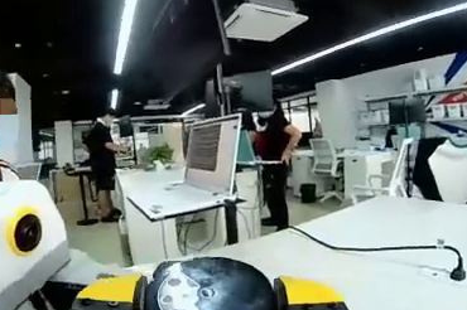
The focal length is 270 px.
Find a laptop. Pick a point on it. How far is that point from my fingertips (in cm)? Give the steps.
Where the fingertips would meet: at (231, 267), depth: about 12.8 cm
Laptop: at (208, 178), depth: about 88.8 cm
Forward = object depth - fingertip depth = 88.8 - 12.8 = 76.0 cm
Right of the fingertips: about -1.3 cm
Down from the fingertips: about 0.9 cm
Distance = sqrt(forward^2 + right^2 + down^2) = sqrt(76.0^2 + (-1.3)^2 + 0.9^2) = 76.0 cm
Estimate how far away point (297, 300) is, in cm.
8.0
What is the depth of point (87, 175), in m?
3.880
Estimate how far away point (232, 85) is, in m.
2.118
